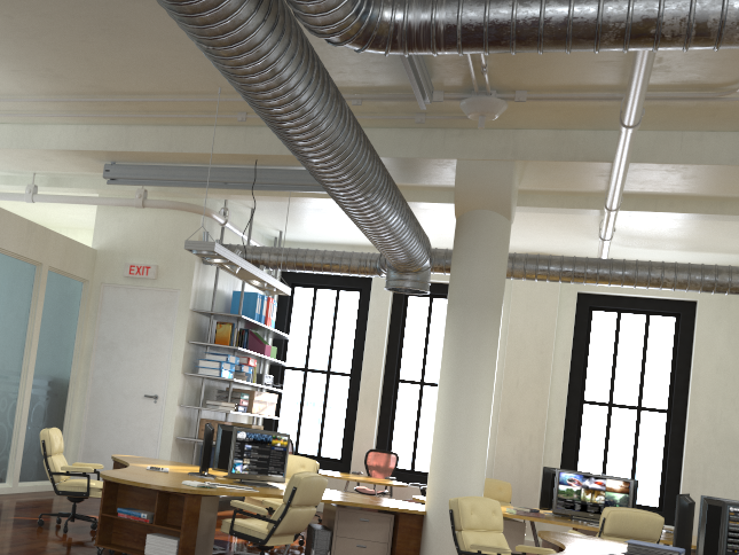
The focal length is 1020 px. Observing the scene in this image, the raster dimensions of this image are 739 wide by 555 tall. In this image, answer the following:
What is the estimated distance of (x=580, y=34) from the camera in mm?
5237

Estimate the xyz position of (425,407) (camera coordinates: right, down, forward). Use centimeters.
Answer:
(118, 289, 2364)

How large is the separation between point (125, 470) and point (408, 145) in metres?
4.23

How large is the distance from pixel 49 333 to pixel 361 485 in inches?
241

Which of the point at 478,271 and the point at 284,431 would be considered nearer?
the point at 478,271

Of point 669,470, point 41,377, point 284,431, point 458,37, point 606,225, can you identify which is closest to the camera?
point 458,37

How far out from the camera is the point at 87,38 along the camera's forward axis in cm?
847

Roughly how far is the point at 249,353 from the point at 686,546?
7.69 meters

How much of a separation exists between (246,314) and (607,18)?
1083cm

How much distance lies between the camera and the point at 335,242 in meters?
17.4

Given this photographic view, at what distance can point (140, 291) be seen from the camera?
46.6 feet

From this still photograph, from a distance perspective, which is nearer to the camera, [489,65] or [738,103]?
[489,65]

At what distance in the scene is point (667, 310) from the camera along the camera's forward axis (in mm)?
16888

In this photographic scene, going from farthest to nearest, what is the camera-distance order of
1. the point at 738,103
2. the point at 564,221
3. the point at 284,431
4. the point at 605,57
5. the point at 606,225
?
the point at 284,431 > the point at 564,221 > the point at 606,225 > the point at 738,103 > the point at 605,57

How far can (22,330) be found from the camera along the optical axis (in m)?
12.5

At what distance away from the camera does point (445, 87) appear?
30.5 ft

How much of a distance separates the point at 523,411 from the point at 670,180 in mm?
6552

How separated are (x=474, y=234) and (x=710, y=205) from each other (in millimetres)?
3365

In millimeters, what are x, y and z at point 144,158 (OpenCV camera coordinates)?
(-2474, -1353, 11326)

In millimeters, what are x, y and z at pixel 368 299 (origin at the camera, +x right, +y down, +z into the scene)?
(-40, 376, 17621)

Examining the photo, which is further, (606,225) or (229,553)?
(606,225)

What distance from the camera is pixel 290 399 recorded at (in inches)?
910

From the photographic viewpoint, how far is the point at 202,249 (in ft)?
30.8
